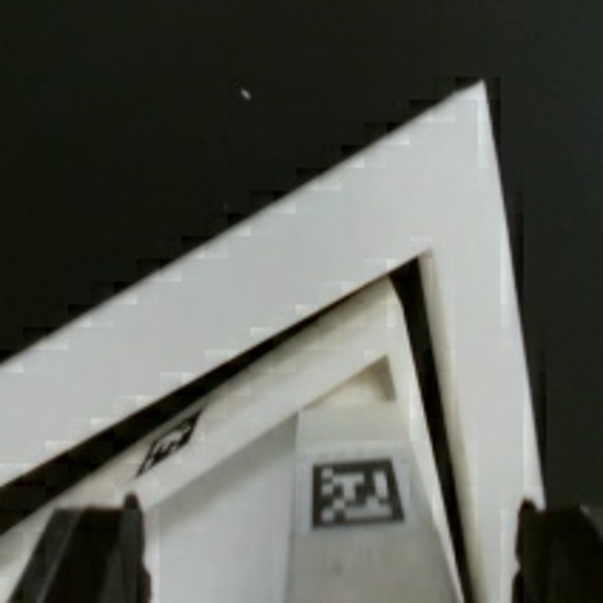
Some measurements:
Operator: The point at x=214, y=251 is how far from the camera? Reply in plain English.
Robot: Depth: 0.131m.
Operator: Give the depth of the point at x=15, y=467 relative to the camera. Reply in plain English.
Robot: Its depth is about 0.147m.
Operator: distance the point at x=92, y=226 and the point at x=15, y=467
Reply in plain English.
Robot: About 0.052m apart.
